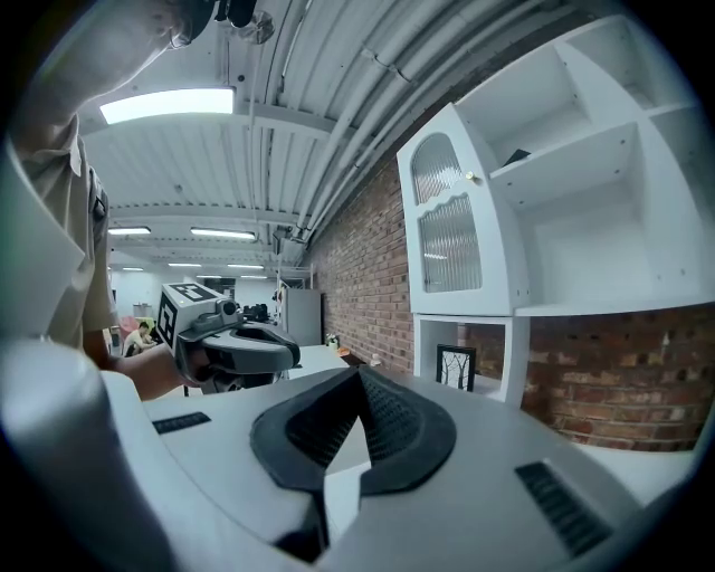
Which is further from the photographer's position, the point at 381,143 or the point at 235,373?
the point at 381,143

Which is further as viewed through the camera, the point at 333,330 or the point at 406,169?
the point at 333,330

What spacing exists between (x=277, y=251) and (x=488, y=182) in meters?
4.001

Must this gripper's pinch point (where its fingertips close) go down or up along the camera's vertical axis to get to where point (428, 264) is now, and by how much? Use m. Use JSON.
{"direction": "up", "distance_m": 0.114}

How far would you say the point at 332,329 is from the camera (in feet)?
7.129

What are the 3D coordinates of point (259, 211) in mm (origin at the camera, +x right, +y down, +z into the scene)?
(-1767, -1293, 2611)

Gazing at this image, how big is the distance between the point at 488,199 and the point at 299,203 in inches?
112.46

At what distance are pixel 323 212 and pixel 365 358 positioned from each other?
1.831 meters

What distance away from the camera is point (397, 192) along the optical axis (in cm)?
109.8

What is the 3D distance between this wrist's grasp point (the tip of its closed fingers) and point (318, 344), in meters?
2.468

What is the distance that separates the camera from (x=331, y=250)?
7.534 ft

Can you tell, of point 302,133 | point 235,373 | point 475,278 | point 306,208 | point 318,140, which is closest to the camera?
point 235,373

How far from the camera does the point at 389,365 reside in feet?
3.714

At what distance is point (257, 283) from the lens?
11.951ft

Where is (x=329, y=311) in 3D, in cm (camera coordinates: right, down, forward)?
(-42.0, 37.0, 229.8)

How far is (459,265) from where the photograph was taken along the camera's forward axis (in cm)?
39.5

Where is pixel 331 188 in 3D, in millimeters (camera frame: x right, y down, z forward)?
(-302, -1035, 1659)

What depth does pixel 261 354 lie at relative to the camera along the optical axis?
0.460 feet

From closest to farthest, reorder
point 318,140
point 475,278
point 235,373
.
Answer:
point 235,373 → point 475,278 → point 318,140

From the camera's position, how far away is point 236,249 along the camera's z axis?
3.244 metres

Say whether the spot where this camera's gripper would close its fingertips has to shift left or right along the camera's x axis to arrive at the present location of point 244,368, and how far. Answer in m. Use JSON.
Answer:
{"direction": "left", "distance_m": 0.106}

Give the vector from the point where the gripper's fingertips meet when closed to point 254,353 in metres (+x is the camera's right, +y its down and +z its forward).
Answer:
(-0.093, 0.013, 0.033)

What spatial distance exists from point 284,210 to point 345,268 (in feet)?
6.230

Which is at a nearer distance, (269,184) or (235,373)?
(235,373)

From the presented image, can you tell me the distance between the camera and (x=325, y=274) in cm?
249.4

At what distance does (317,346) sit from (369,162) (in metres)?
2.169

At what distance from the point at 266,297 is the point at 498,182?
4251 millimetres
